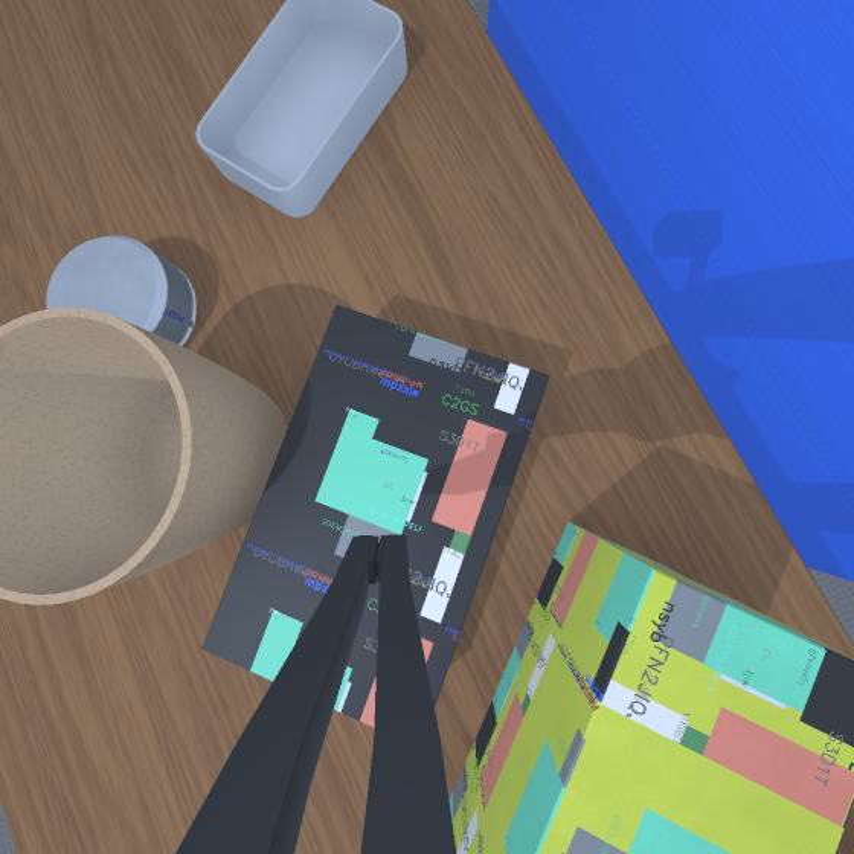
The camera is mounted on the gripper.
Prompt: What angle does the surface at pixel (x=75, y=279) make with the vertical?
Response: 90 deg

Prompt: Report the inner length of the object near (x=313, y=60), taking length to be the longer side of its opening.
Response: 5.8 inches

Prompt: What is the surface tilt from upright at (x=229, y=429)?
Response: 2 deg

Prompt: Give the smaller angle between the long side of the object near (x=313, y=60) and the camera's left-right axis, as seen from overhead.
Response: 56 deg

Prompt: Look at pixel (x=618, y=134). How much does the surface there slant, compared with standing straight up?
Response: 0 deg

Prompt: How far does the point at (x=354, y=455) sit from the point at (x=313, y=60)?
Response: 12.4 inches

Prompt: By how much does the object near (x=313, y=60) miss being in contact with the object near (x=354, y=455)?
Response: 4.1 inches

